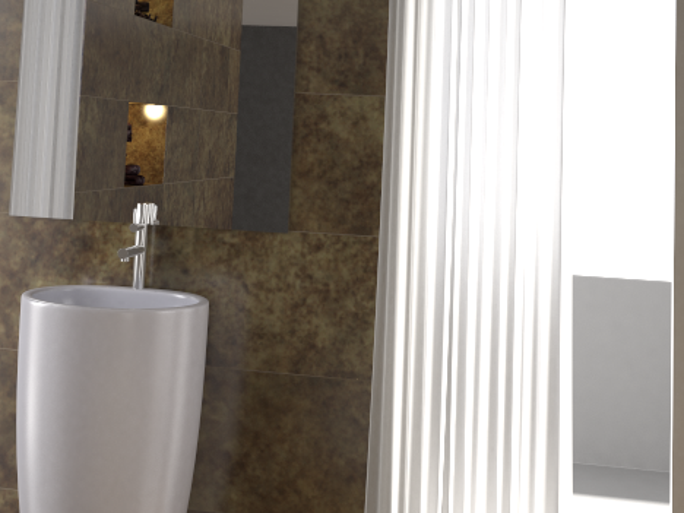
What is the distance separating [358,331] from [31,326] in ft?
2.70

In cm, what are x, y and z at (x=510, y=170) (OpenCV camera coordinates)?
(42, -22, 320)

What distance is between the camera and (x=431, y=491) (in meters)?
3.28

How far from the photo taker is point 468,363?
10.8 feet

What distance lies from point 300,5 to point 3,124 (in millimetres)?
884

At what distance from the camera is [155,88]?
3.34 meters

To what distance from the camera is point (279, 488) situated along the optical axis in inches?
133

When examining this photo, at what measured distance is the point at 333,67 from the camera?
327 centimetres

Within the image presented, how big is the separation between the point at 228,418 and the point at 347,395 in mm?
314

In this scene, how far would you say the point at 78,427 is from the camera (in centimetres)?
298

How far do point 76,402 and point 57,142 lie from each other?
765mm

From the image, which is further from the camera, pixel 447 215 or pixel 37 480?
pixel 447 215

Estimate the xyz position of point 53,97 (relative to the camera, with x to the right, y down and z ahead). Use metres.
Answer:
(-0.78, -0.42, 3.38)

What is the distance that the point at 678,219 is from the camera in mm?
3287

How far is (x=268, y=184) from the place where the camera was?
3.32m

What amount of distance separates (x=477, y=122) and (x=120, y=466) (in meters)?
1.19

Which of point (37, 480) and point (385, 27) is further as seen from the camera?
point (385, 27)

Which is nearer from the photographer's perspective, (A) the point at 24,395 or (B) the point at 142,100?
(A) the point at 24,395

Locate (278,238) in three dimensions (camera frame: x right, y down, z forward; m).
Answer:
(-0.17, -0.05, 3.33)

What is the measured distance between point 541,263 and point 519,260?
2.1 inches

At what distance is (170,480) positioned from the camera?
309 cm
